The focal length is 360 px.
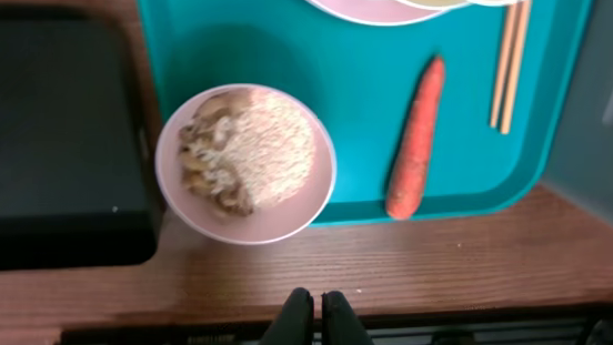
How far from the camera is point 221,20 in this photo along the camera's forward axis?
0.818 ft

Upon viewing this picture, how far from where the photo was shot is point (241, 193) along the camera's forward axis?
0.899ft

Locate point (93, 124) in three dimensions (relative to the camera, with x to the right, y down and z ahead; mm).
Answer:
(-159, -36, 275)

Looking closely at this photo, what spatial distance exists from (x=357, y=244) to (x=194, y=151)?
17.2 centimetres

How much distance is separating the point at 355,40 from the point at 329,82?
0.116 feet

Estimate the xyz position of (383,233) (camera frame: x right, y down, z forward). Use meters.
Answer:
(0.073, 0.058, 0.337)

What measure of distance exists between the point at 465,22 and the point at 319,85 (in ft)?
0.38

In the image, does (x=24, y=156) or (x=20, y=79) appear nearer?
(x=20, y=79)

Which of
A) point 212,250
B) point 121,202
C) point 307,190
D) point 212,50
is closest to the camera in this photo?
point 212,50

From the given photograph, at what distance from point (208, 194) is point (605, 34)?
0.30 m

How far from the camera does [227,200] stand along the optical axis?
0.27 meters

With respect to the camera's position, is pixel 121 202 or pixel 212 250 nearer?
pixel 121 202

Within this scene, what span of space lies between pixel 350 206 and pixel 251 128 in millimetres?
111

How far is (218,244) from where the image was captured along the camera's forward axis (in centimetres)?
33.0

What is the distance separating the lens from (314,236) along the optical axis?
33.3 cm

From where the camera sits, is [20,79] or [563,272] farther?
[563,272]

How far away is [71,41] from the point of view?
249mm

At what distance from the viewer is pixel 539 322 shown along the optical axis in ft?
1.25

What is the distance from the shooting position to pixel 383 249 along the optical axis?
1.130 ft

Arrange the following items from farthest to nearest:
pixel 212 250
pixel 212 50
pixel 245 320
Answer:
pixel 245 320 → pixel 212 250 → pixel 212 50

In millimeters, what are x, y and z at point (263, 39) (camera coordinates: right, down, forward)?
(-30, -94, 256)

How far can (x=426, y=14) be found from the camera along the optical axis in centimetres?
23.4

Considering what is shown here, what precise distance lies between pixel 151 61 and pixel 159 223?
0.13 m
